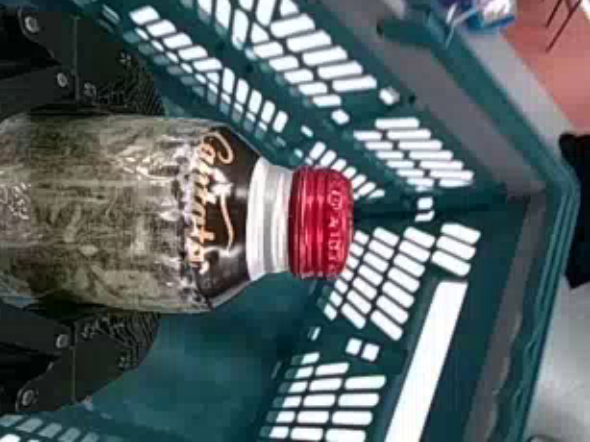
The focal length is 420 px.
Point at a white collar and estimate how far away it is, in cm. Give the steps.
Position in the image: (268, 218)
Endpoints: (266, 272), (270, 165)
Apparent size = sqrt((270 - 266)^2 + (272 - 165)^2) = 107 px
Real size ≈ 4.0 cm
Depth = focal length * real size / apparent size = 420 * 4.0 / 107 = 15.7 cm
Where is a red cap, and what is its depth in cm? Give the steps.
Position in the image: (321, 220)
Endpoints: (320, 168), (320, 277)
Apparent size = 277 - 168 = 109 px
Real size ≈ 4.0 cm
Depth = focal length * real size / apparent size = 420 * 4.0 / 109 = 15.4 cm
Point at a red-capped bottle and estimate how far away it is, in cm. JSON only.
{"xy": [100, 212], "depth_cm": 14.0}
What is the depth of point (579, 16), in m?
2.807
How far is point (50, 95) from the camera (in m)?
0.126
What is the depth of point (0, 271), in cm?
15.2
